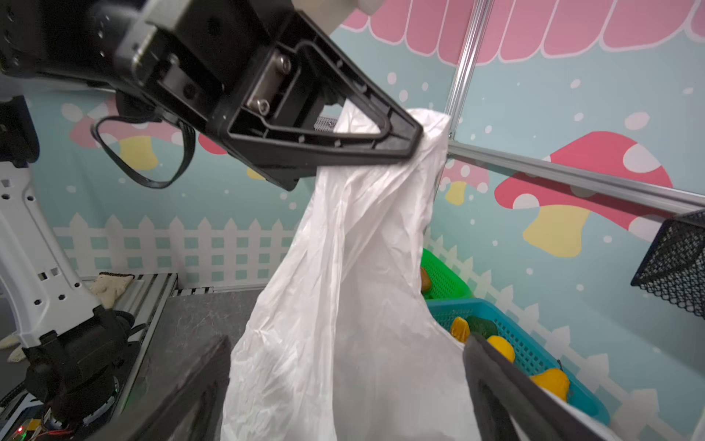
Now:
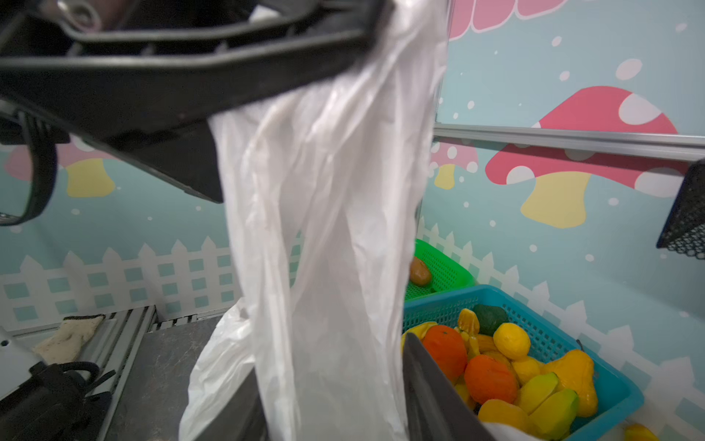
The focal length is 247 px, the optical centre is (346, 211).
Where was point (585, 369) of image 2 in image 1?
[561, 386]
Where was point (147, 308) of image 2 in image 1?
[170, 274]
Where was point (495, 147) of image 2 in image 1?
[506, 172]
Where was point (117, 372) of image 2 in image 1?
[146, 326]
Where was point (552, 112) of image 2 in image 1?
[563, 148]
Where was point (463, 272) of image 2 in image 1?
[461, 284]
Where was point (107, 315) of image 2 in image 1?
[136, 276]
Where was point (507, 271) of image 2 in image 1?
[503, 289]
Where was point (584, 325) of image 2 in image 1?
[567, 348]
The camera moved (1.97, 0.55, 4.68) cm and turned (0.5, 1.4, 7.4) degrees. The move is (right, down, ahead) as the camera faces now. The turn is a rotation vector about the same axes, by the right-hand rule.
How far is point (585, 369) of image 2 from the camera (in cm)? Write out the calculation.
Match in image 1: (561, 386)
Lens distortion: small, but non-square pixels can throw off triangulation
Depth ≈ 37.5 cm
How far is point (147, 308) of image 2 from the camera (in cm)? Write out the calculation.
Match in image 1: (170, 274)
Lens distortion: small
With the camera's turn undone = (170, 274) rotated by (-0.5, -1.4, -7.4) degrees = (170, 300)
Parallax in x = 170 - 147 = 23 px
Pixels from centre = 170 - 346 = -176 px
Depth = (focal length · move right - pixels from centre · move ahead) / parallax = (247 · 1.97 - (-176) · 4.68) / 23 = (486.59 - (-823.68)) / 23 = 1310.27 / 23 = 57.0 cm
